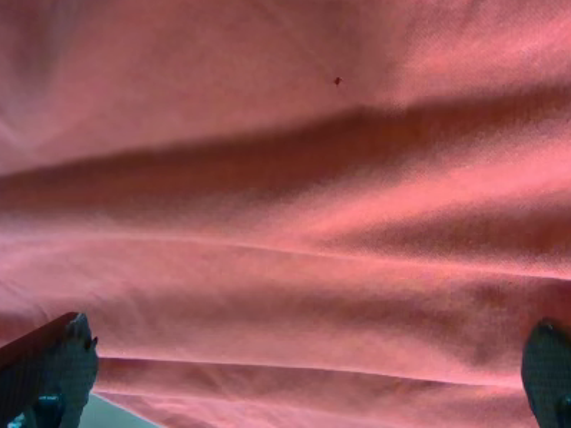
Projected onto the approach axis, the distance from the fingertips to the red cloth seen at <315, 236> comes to 78 millimetres.
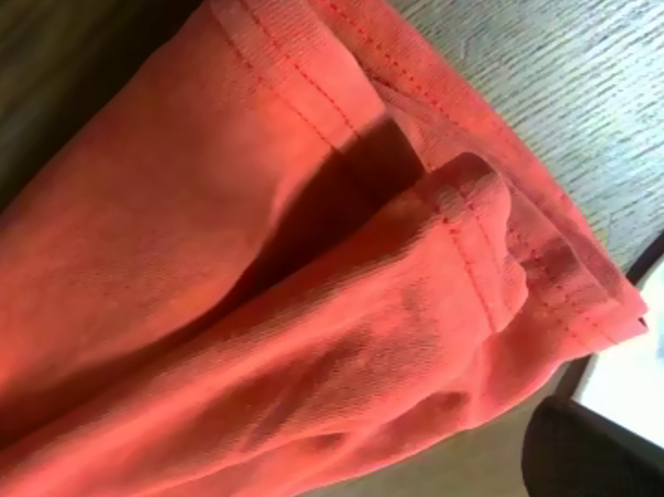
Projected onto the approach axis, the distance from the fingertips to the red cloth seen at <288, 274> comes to 59 millimetres.
